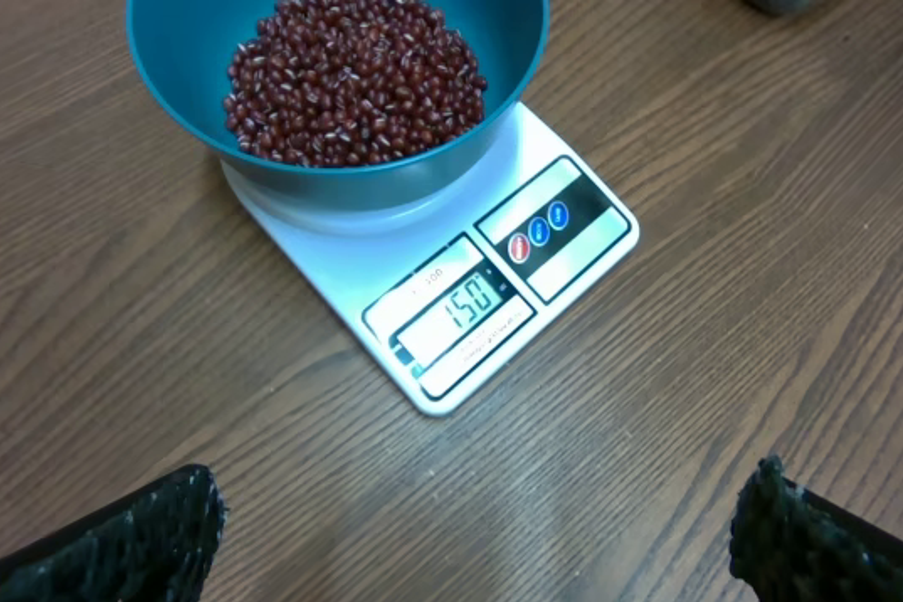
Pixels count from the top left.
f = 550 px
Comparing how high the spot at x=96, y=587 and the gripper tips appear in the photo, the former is lower.
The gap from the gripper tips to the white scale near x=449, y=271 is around 0.184m.
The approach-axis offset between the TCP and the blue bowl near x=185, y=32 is 0.198m.
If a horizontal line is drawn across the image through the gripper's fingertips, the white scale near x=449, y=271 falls above it.
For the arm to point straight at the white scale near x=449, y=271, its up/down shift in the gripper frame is 0.032m down.
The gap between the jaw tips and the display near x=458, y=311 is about 0.175m.
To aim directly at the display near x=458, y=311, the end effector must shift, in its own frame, down.
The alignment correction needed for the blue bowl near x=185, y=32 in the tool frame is 0.135m left and 0.075m up.
